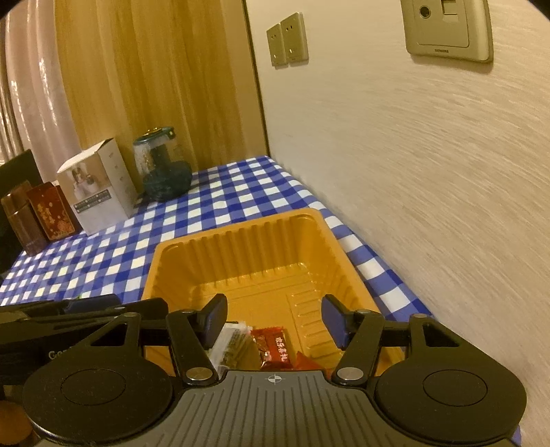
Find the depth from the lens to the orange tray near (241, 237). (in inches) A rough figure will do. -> 13 in
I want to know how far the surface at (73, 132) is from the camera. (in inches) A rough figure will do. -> 42 in
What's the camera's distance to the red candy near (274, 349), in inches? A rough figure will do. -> 9 in
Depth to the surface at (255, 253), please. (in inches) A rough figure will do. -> 13 in
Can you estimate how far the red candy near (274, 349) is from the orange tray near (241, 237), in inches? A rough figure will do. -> 6 in
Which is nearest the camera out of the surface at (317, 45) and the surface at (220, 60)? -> the surface at (317, 45)
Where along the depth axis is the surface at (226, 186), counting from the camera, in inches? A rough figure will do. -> 23 in
